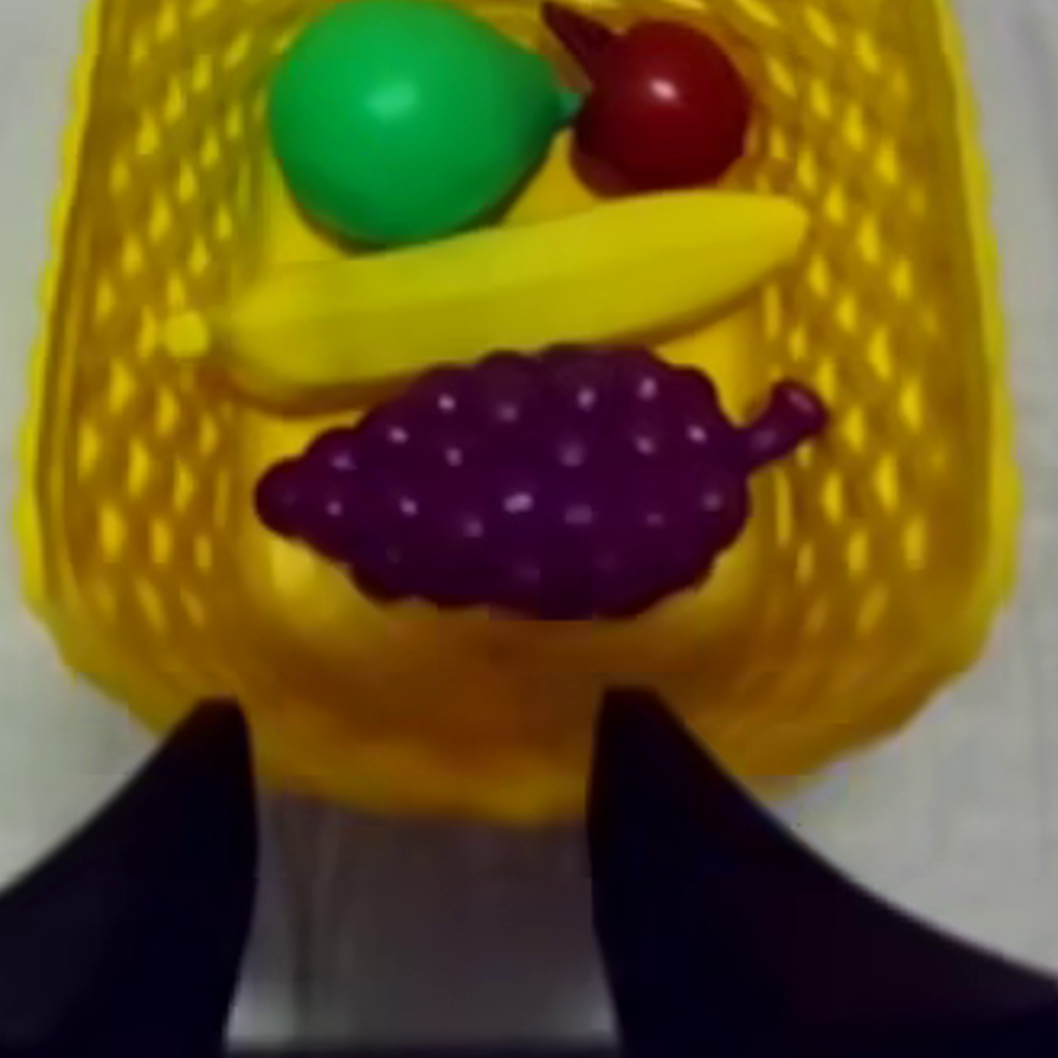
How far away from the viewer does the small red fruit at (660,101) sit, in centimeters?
roughly 30.6cm
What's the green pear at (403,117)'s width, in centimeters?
roughly 6.8cm
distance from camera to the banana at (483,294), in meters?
roughly 0.295m
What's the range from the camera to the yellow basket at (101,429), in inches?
roughly 9.3in
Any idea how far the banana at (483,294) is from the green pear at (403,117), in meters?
roughly 0.046m
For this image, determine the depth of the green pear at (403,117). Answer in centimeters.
roughly 28.7cm
